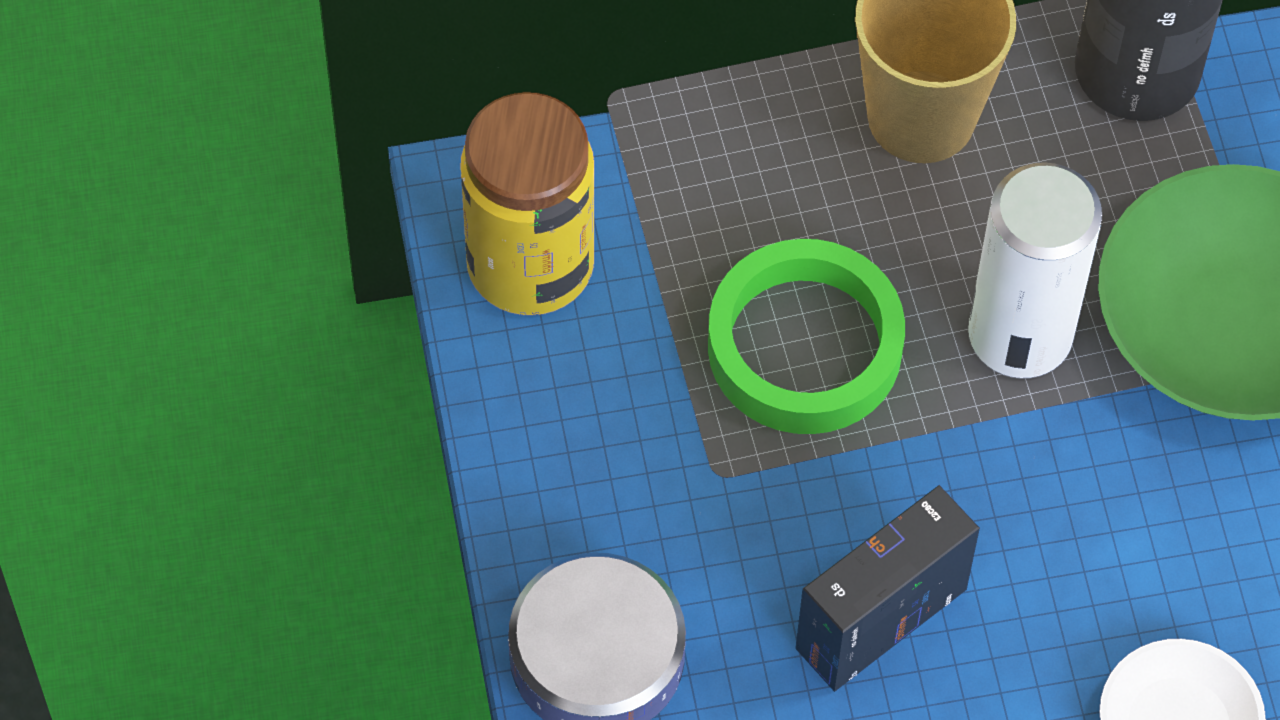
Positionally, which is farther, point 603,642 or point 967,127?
point 967,127

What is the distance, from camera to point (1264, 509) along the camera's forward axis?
6.356ft

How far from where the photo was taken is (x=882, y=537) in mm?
1846

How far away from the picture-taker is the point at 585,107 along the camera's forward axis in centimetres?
265.5

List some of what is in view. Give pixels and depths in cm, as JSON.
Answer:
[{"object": "jar", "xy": [528, 203], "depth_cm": 187.8}, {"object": "can", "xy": [1034, 269], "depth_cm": 186.1}]

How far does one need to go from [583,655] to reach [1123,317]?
33.1 cm

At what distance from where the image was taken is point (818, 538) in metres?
1.928

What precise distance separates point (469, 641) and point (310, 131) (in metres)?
0.430

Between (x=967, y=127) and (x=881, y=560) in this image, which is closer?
(x=881, y=560)

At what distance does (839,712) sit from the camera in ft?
6.188

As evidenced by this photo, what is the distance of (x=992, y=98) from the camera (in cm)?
204.2

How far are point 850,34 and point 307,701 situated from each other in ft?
1.945

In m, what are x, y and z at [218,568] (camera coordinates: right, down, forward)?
(-0.297, 0.147, 2.748)

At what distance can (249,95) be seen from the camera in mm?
2923

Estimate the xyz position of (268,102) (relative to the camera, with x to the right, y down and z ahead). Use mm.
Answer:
(-278, -193, 2920)

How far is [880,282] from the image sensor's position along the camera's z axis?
1.965m

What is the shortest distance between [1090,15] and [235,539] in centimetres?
97.6
